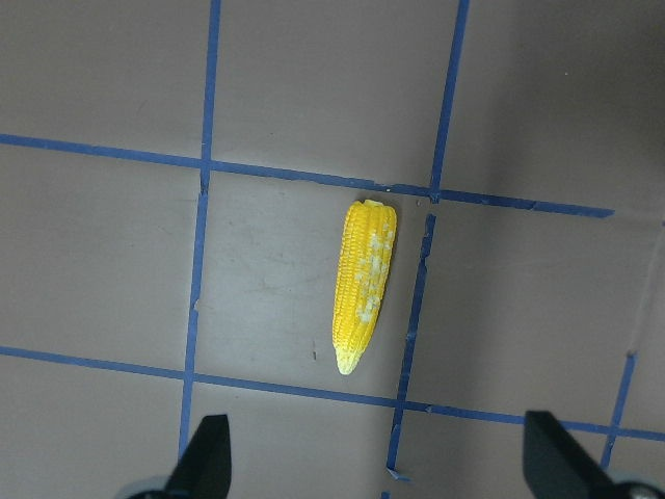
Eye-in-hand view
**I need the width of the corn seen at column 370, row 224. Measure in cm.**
I'd say 4.6 centimeters.

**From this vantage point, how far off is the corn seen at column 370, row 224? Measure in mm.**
Close to 461 millimeters.

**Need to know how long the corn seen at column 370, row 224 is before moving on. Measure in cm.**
Somewhere around 18.3 centimeters.

